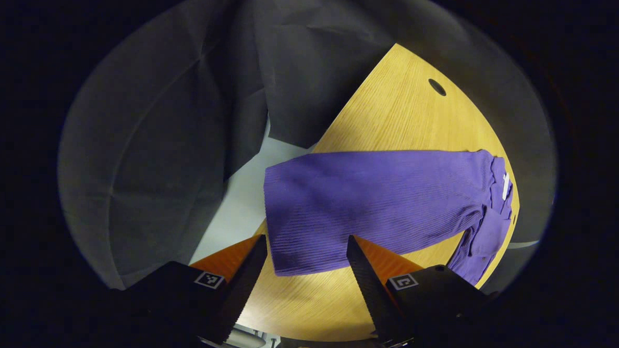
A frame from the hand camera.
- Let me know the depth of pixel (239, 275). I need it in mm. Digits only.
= 75
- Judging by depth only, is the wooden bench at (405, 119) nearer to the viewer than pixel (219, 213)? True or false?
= True
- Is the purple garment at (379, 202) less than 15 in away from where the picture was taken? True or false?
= True
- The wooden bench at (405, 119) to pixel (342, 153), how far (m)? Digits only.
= 0.128
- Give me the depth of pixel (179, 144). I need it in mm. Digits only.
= 289
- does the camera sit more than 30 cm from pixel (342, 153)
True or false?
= False
